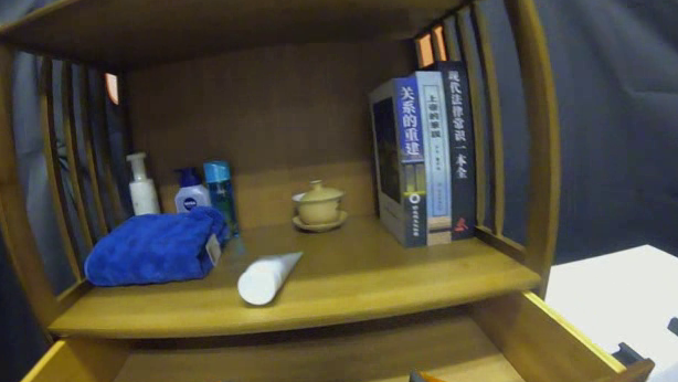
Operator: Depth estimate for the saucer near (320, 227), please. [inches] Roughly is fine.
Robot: 23 inches
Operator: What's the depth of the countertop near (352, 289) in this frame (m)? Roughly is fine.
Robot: 0.35 metres
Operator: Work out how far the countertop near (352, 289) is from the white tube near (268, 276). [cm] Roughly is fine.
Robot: 9 centimetres
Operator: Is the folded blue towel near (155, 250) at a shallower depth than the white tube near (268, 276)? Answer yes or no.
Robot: No
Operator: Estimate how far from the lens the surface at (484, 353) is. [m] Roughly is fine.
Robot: 0.39 metres
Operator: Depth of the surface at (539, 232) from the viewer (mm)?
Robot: 336 millimetres
